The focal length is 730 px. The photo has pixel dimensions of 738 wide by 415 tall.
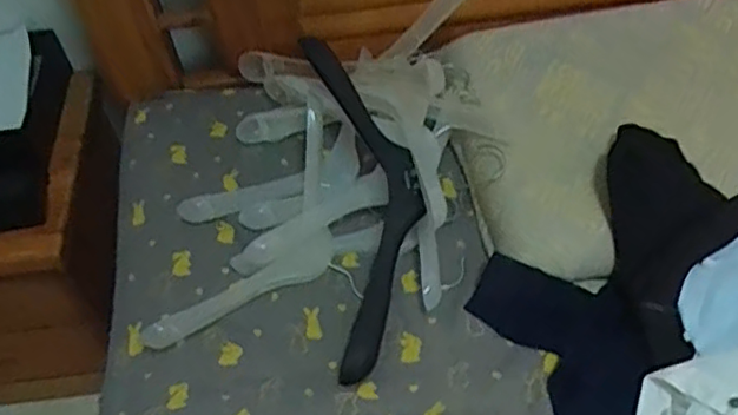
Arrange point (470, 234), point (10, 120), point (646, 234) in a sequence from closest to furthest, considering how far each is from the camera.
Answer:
1. point (646, 234)
2. point (470, 234)
3. point (10, 120)

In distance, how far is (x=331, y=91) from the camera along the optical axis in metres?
0.971

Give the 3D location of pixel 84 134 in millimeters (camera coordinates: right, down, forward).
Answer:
(-451, -115, 1154)

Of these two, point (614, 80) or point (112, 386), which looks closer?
point (112, 386)

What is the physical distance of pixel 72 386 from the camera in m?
1.527

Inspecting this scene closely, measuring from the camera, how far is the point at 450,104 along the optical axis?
0.997 metres

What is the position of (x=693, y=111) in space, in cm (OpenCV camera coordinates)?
(42.0, -12.4, 94.2)

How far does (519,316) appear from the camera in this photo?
0.872 metres

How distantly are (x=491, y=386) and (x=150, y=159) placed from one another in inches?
23.00

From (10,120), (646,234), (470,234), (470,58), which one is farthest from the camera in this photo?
(10,120)

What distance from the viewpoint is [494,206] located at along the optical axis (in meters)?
0.918

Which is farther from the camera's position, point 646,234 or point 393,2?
point 393,2

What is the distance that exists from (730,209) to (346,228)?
46.4cm

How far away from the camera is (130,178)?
3.431 feet

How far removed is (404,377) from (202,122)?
490 millimetres

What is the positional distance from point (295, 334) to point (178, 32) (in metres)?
0.527

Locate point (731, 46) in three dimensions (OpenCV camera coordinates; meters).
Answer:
(0.516, -0.229, 1.037)

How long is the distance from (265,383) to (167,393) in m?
0.113

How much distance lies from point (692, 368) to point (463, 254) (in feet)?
0.965

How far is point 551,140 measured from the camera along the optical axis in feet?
3.068

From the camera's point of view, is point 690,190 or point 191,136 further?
point 191,136

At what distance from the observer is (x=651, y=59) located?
1009mm

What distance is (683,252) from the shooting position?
0.835 metres
